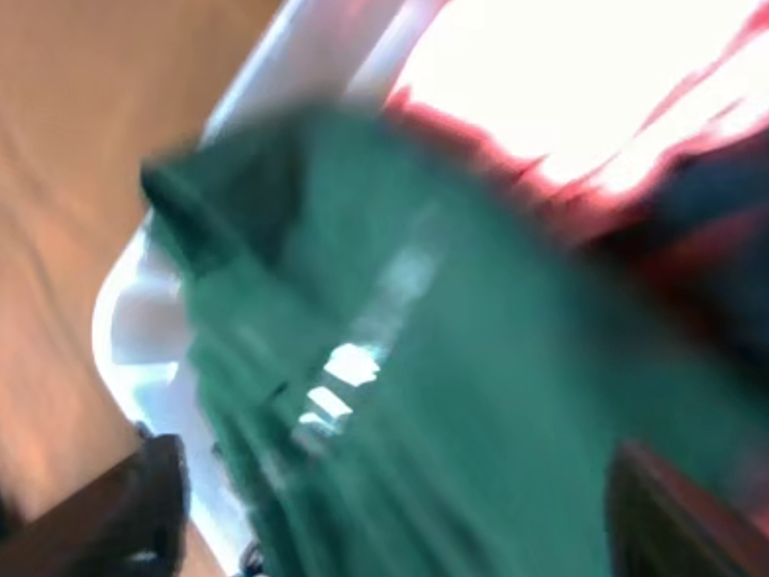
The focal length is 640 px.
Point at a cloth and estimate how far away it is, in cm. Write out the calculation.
Location: (434, 367)
Endpoints: (256, 531), (528, 222)
Size in the image = √((528 - 256)² + (531 - 222)²) = 412 px
Physical size ≈ 11.3 cm
Depth = focal length · physical size / size in the image = 640 · 11.3 / 412 = 17.6 cm
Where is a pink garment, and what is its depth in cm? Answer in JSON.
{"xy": [648, 22], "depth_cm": 17.0}
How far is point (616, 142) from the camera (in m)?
0.175
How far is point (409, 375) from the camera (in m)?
0.171
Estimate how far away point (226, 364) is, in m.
0.205
